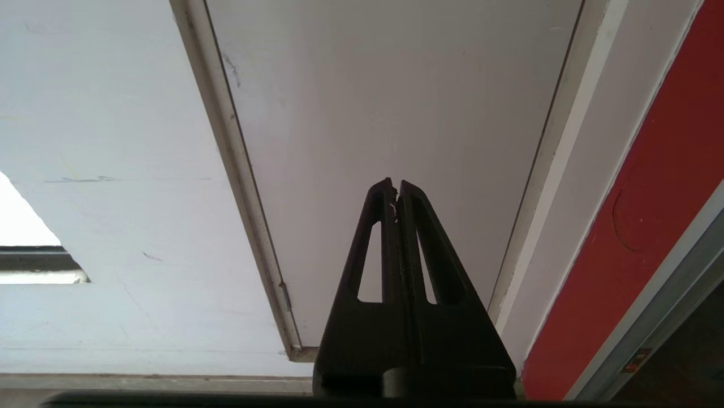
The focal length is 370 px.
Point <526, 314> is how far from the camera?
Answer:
Maybe 87.6cm.
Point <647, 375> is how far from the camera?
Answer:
Maybe 68.5cm.
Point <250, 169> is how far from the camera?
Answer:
Maybe 66.5cm.
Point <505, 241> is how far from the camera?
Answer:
Maybe 77.2cm.
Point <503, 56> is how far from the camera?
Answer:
Maybe 53.0cm.
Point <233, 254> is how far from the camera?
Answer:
Maybe 76.9cm.
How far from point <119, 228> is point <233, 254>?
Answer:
That's roughly 22.8cm.
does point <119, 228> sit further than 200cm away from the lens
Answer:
No
